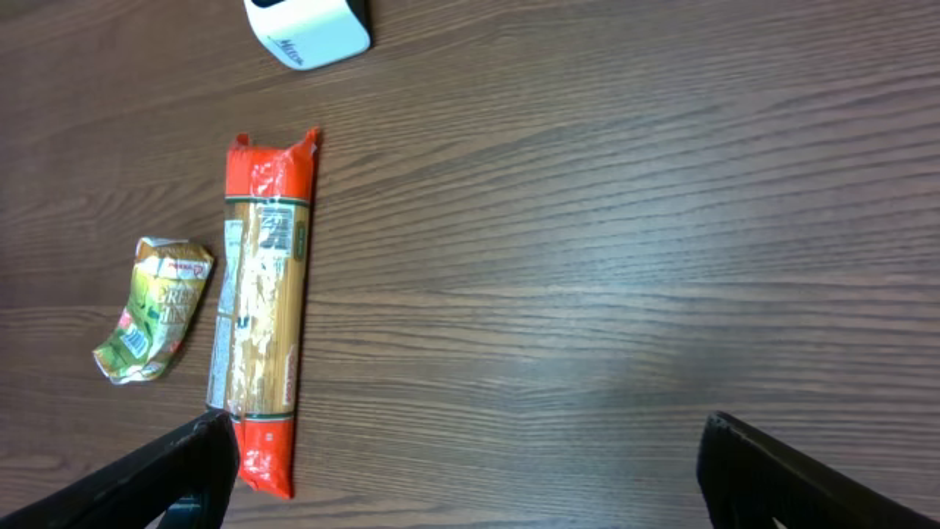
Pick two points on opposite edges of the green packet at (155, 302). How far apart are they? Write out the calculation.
True size: about 13.8 cm
Edge pixels: (123, 382), (180, 240)
Apparent size = sqrt((180 - 123)^2 + (382 - 240)^2) = 153 px
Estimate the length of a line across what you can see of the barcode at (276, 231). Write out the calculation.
True size: about 4.0 cm
Edge pixels: (276, 206), (276, 253)
Apparent size = 253 - 206 = 47 px
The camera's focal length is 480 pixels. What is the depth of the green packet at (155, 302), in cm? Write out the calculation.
Depth = focal length * true size / apparent size = 480 * 13.8 / 153 = 43.3 cm
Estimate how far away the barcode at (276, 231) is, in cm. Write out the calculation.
Depth = focal length * true size / apparent size = 480 * 4.0 / 47 = 40.9 cm
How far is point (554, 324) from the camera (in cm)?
34.8
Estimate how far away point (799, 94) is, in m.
0.309
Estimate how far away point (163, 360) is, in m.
0.445
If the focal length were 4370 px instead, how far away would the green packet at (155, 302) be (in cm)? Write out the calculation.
Depth = focal length * true size / apparent size = 4370 * 13.8 / 153 = 394.2 cm
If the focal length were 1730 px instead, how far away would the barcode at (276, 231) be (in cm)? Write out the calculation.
Depth = focal length * true size / apparent size = 1730 * 4.0 / 47 = 147.2 cm
